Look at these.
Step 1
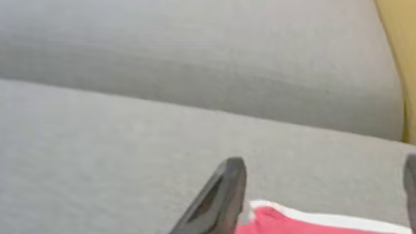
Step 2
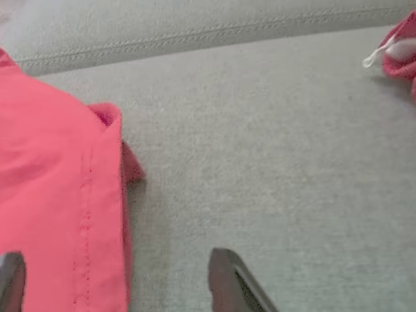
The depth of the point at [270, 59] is 0.356 meters.
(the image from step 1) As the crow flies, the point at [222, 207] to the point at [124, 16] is 0.402 meters.
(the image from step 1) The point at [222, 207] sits 0.106 meters from the camera.
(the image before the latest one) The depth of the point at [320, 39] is 0.481 meters.
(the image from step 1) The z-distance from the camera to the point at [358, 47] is 0.487 meters.
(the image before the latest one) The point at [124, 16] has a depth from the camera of 0.474 meters.
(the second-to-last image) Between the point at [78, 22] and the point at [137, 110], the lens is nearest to the point at [137, 110].
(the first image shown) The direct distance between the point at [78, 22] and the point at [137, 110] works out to 0.180 meters.
